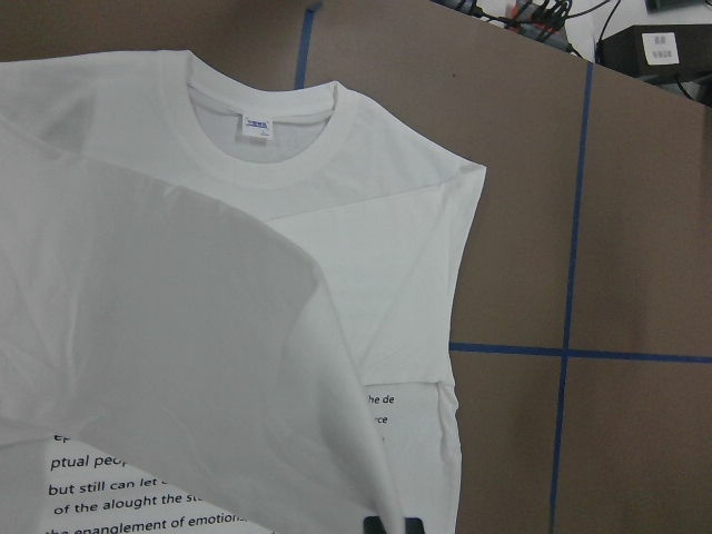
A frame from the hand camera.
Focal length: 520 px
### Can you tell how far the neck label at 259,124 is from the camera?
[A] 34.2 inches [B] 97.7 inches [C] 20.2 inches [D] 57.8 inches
C

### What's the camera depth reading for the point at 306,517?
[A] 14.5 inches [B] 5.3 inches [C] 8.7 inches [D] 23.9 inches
C

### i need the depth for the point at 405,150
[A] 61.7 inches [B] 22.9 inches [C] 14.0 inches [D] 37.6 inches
B

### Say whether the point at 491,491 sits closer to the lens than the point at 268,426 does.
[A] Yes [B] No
B

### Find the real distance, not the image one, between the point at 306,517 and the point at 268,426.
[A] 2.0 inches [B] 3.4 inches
A

